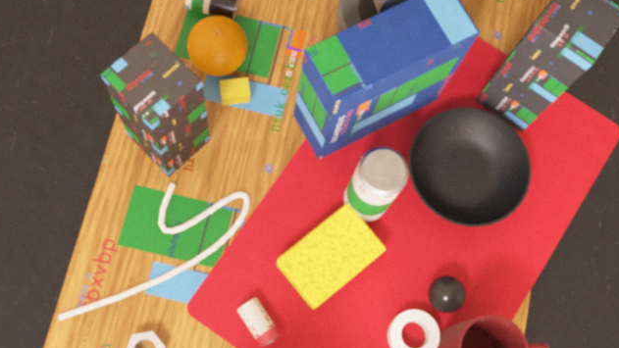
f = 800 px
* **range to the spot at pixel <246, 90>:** 0.96 m
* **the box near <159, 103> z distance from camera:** 0.77 m
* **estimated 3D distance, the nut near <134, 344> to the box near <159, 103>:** 0.28 m
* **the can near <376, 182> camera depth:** 0.83 m
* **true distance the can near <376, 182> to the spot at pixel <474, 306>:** 0.22 m
